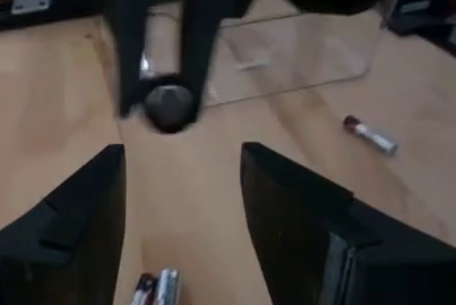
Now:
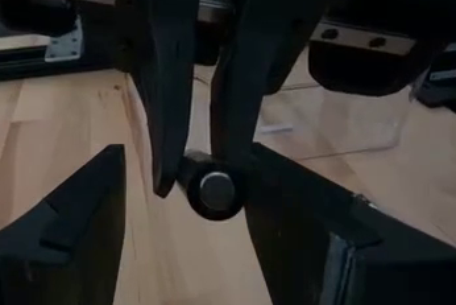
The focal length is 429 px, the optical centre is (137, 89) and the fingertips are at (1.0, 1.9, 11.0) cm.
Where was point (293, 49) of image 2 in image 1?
out of view
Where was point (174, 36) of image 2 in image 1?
out of view
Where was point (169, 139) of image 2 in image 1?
[125, 60]
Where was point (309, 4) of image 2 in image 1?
out of view
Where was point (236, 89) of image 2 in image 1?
[198, 10]
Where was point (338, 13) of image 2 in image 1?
out of view
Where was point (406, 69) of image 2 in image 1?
out of view
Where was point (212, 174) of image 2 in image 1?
[167, 88]
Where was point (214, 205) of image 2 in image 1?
[167, 116]
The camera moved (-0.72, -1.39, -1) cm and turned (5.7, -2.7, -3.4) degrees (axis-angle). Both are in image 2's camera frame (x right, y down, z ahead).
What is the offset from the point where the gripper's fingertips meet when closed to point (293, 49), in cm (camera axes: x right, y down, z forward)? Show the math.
Match in image 1: out of view, so can't triangulate
Depth by eye: about 16.4 cm
Right of the camera = (x - centre x) * depth / focal length = (293 - 137) * 16.4 / 429 = 6.0 cm
Down from the camera = (y - centre y) * depth / focal length = (49 - 89) * 16.4 / 429 = -1.5 cm
From the fingertips = (right, down, depth) - fingertips = (6.0, -1.5, 16.4) - (1.0, 1.9, 11.0) = (5.0, -3.4, 5.4) cm
If I closed now, would that point be between the fingertips? no
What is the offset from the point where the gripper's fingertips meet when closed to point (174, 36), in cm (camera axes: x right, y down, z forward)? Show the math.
Match in image 1: out of view, so can't triangulate
Depth by eye: about 14.3 cm
Right of the camera = (x - centre x) * depth / focal length = (174 - 137) * 14.3 / 429 = 1.2 cm
Down from the camera = (y - centre y) * depth / focal length = (36 - 89) * 14.3 / 429 = -1.8 cm
From the fingertips = (right, down, depth) - fingertips = (1.2, -1.8, 14.3) - (1.0, 1.9, 11.0) = (0.2, -3.7, 3.3) cm
If I closed now, would that point be between the fingertips? no
